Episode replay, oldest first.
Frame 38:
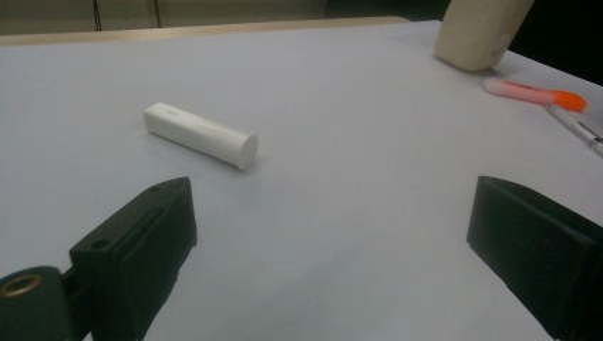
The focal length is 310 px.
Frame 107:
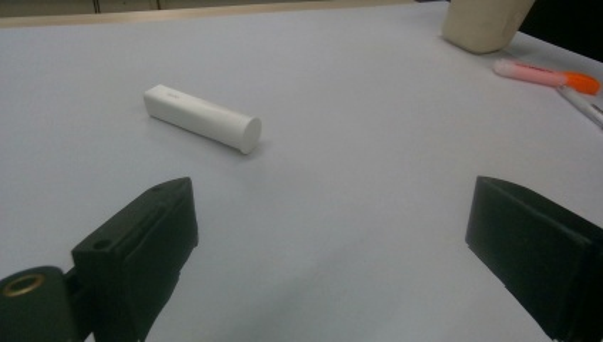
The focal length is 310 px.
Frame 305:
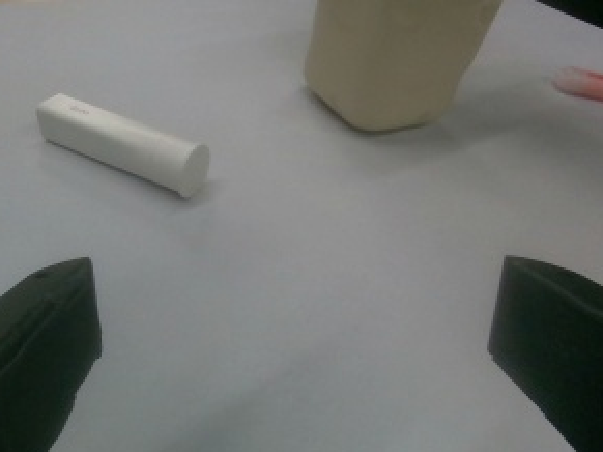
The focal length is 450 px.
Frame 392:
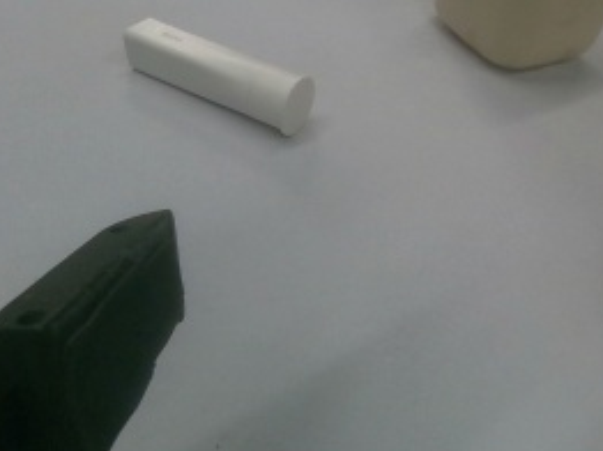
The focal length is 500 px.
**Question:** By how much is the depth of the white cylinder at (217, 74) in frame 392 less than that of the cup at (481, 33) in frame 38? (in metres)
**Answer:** 0.192 metres

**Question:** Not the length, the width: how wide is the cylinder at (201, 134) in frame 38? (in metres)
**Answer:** 0.024 metres

